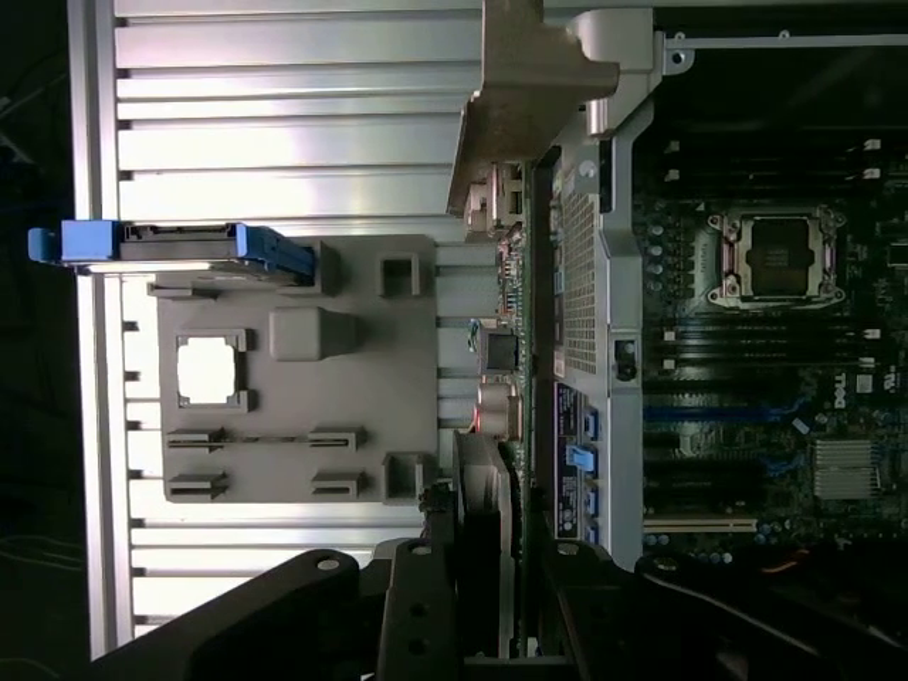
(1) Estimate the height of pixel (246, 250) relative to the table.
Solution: Pixel (246, 250) is 16.4cm above the table.
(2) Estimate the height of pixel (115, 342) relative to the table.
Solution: Pixel (115, 342) is 0.0cm above the table.
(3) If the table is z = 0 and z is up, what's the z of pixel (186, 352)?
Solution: Measured up from the table, pixel (186, 352) is at 2.2cm.
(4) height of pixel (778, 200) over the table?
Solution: Measured up from the table, pixel (778, 200) is at 1.5cm.
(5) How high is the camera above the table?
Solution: The lens's height over the table is 43.7cm.
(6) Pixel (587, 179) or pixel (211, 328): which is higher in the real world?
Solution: The one that's higher is pixel (587, 179).
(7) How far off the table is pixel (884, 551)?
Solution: Measured up from the table, pixel (884, 551) is at 1.8cm.
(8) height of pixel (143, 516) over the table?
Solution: Relative to the table, the height of pixel (143, 516) is 0.0cm.
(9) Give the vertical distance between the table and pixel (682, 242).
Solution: Pixel (682, 242) is 1.6cm above the table.
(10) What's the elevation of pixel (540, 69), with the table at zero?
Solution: Measured up from the table, pixel (540, 69) is at 33.2cm.
